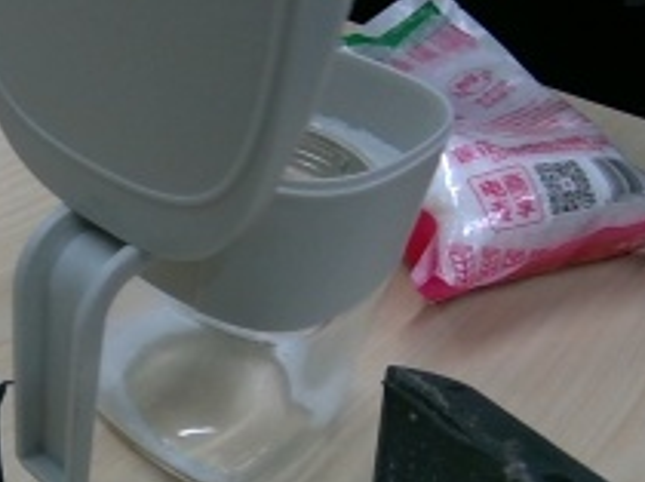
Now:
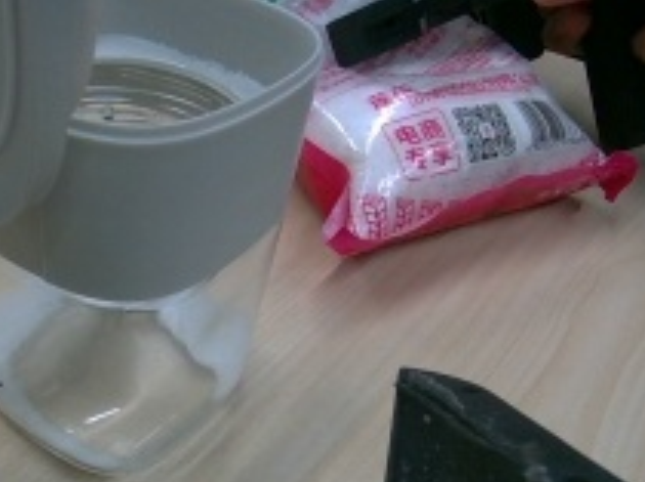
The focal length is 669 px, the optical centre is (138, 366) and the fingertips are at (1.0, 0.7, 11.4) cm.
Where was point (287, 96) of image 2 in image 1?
[423, 160]
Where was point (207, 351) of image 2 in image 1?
[308, 382]
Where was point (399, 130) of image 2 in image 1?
[484, 183]
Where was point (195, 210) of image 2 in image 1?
[339, 254]
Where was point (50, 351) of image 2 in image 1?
[164, 373]
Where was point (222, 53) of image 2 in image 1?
[362, 119]
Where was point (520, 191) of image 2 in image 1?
[600, 242]
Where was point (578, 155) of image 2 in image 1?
out of view
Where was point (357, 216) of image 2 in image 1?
[445, 264]
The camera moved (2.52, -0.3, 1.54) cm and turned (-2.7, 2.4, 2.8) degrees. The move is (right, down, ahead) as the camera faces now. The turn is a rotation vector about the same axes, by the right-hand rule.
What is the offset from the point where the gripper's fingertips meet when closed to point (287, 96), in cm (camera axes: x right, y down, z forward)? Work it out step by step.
Match in image 1: (423, 160)
Lens distortion: small
With the camera's turn undone = (423, 160) rotated by (2.7, -2.4, -2.8) degrees = (384, 116)
Disparity in x = 384 − 287 = 97 px
Pixels from centre = 384 − 138 = 246 px
Depth = (focal length × move right − pixels from centre × move ahead) ÷ disparity = (669 × 2.52 − 246 × 1.54) ÷ 97 = (1685.88 − 378.84) ÷ 97 = 1307.04 ÷ 97 = 13.5 cm
Right of the camera = (x − centre x) × depth ÷ focal length = (287 − 138) × 13.5 ÷ 669 = 3.0 cm
Down from the camera = (y − centre y) × depth ÷ focal length = (96 − 366) × 13.5 ÷ 669 = -5.4 cm
From the fingertips = (right, down, depth) − fingertips = (3.0, -5.4, 13.5) − (1.0, 0.7, 11.4) = (2.0, -6.1, 2.1) cm
Is that point where the fingertips would close? no
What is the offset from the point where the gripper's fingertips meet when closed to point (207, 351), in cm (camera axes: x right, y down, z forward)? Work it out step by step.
Match in image 1: (308, 382)
Lens distortion: small
With the camera's turn undone = (308, 382) rotated by (2.7, -2.4, -2.8) degrees = (278, 343)
Disparity in x = 278 − 207 = 71 px
Pixels from centre = 278 − 138 = 140 px
Depth = (focal length × move right − pixels from centre × move ahead) ÷ disparity = (669 × 2.52 − 140 × 1.54) ÷ 71 = (1685.88 − 215.6) ÷ 71 = 1470.28 ÷ 71 = 20.7 cm
Right of the camera = (x − centre x) × depth ÷ focal length = (207 − 138) × 20.7 ÷ 669 = 2.1 cm
Down from the camera = (y − centre y) × depth ÷ focal length = (351 − 366) × 20.7 ÷ 669 = -0.5 cm
From the fingertips = (right, down, depth) − fingertips = (2.1, -0.5, 20.7) − (1.0, 0.7, 11.4) = (1.1, -1.2, 9.3) cm
Is that point where the fingertips would close? no
